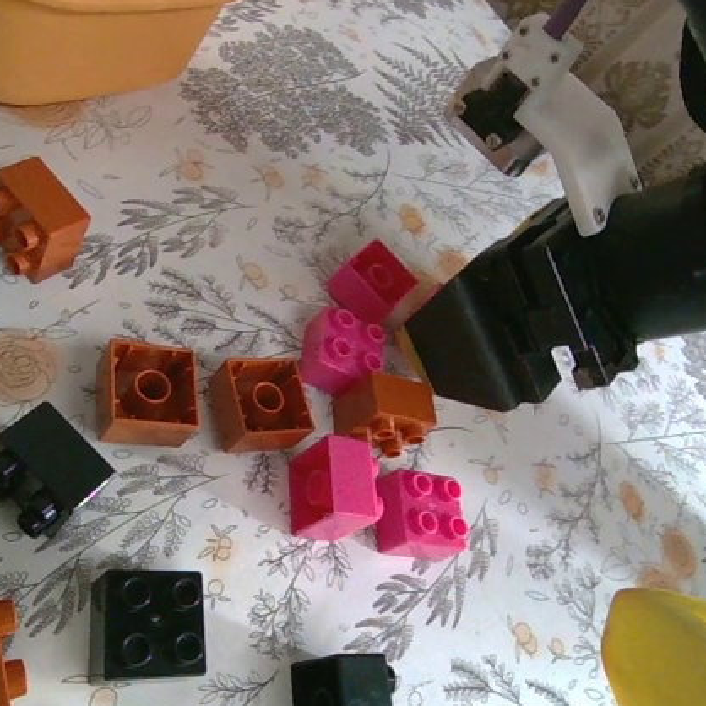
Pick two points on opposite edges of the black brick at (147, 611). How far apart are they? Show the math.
Physical span ≈ 3.1 cm
Edge pixels: (147, 570), (147, 678)
Apparent span = 678 − 570 = 108 px
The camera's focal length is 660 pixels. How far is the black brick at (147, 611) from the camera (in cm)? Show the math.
Depth = focal length × physical span ÷ apparent span = 660 × 3.1 ÷ 108 = 18.9 cm
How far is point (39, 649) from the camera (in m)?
0.198
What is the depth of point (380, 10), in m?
0.488
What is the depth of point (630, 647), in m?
0.087
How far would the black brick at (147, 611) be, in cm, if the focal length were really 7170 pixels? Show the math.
Depth = focal length × physical span ÷ apparent span = 7170 × 3.1 ÷ 108 = 205.8 cm
